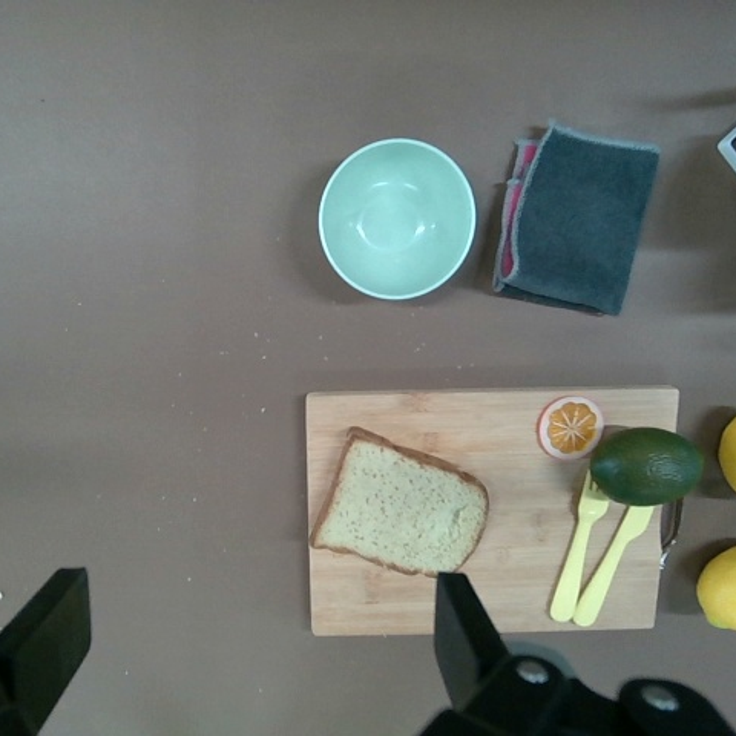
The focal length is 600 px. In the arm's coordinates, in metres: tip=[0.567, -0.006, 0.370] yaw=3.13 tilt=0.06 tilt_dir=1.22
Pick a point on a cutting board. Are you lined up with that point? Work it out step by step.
Cutting board: at (482, 430)
Spot straight below the gripper: (299, 366)
Offset right in the picture ≈ 0.162 m
Offset up in the picture ≈ -0.056 m
Picture right, in the arm's axes = (cos(yaw), sin(yaw)) = (cos(3.13), sin(3.13)) = (-1.000, 0.012)
Picture up, in the arm's axes = (-sin(yaw), cos(yaw)) = (-0.012, -1.000)
Move = offset right × picture right + offset up × picture up = 0.162 × (-1.000, 0.012) + (-0.056) × (-0.012, -1.000) = (-0.161, 0.058) m
New position = tip + move = (0.567, -0.006) + (-0.161, 0.058) = (0.406, 0.052) m
Length of the move = √((-0.161)² + 0.058²) = 0.171 m
Lined up (within 0.02 m)? 0.171 ≥ 0.02, so no
